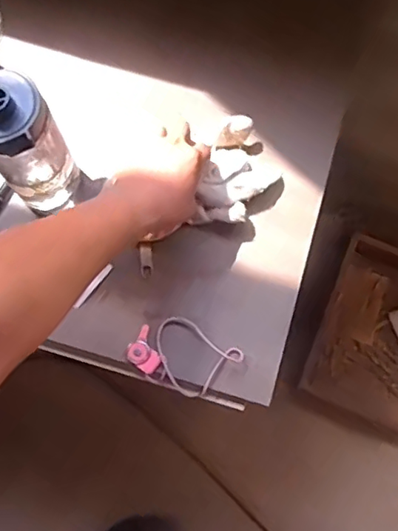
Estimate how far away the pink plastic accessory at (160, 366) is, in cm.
60.3
